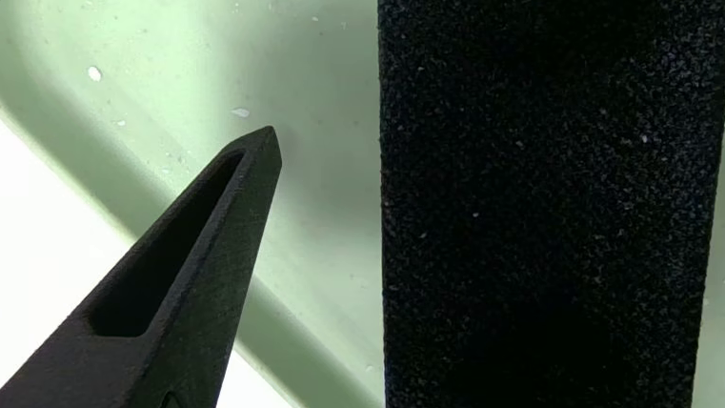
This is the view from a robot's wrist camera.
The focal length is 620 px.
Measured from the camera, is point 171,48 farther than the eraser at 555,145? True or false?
true
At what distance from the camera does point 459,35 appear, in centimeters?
about 8.9 centimeters
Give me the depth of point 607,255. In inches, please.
about 3.6 inches
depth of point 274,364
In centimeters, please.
about 14.6 centimeters
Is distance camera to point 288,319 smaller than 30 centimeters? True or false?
true
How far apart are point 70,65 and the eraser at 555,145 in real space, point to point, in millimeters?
about 109 millimeters
